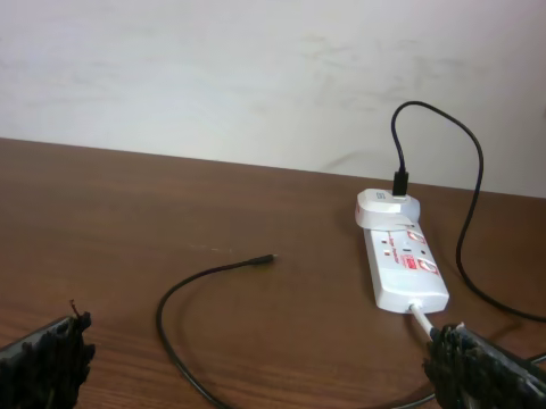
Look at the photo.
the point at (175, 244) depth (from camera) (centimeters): 41.6
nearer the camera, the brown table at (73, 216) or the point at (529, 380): point at (529, 380)
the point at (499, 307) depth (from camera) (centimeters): 36.4
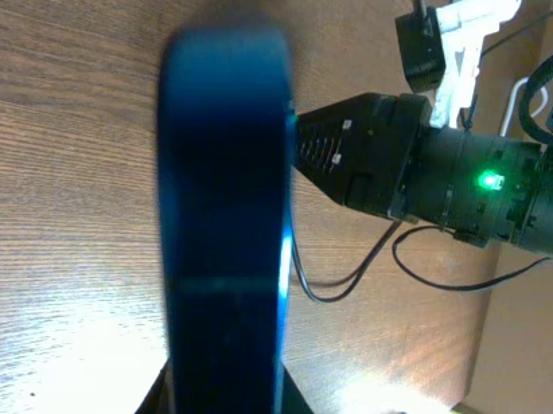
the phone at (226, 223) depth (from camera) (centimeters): 4.7
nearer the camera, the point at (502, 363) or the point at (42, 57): point at (42, 57)
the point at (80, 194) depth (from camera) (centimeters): 21.2
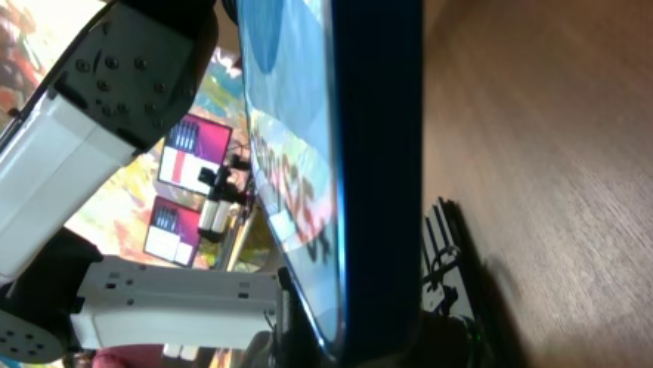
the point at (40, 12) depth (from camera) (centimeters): 195.5
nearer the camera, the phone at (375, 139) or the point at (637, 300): phone at (375, 139)
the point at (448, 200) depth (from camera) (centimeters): 59.4
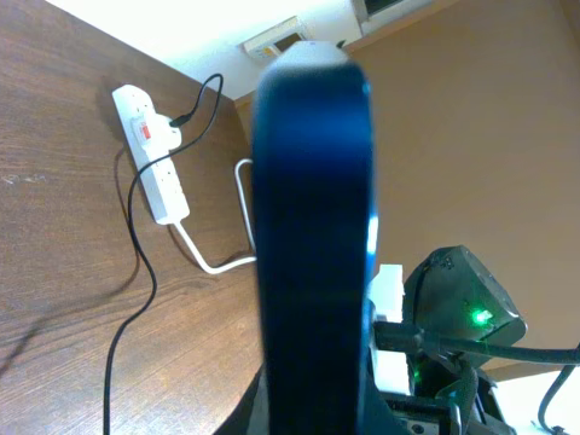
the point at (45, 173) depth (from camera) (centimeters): 42.6
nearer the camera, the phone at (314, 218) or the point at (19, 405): phone at (314, 218)
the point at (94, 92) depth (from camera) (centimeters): 54.2
